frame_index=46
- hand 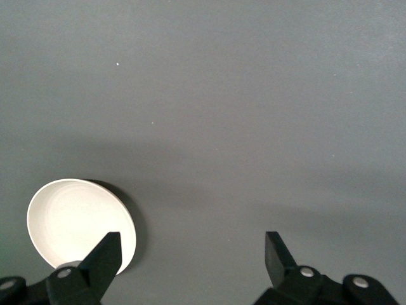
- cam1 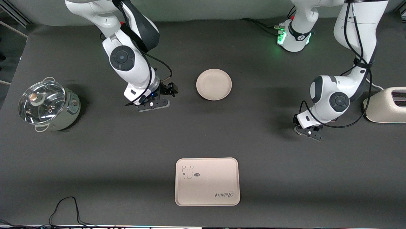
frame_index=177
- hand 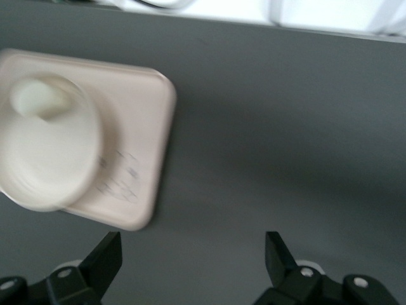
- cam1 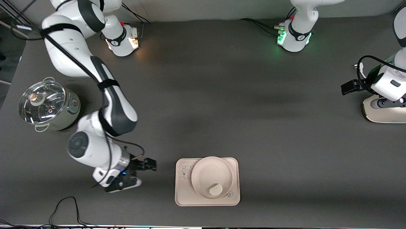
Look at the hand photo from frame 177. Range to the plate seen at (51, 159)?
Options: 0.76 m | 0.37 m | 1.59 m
0.37 m
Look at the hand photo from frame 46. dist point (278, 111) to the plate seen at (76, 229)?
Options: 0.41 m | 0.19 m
0.41 m
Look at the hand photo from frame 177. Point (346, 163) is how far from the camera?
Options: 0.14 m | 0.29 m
0.29 m
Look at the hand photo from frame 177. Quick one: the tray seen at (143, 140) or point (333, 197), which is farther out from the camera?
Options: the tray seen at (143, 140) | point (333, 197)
the tray seen at (143, 140)
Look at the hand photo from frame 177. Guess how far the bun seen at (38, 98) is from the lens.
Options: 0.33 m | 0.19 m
0.33 m
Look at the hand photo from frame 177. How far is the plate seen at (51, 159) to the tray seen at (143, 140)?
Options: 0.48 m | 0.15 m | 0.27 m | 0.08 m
0.15 m
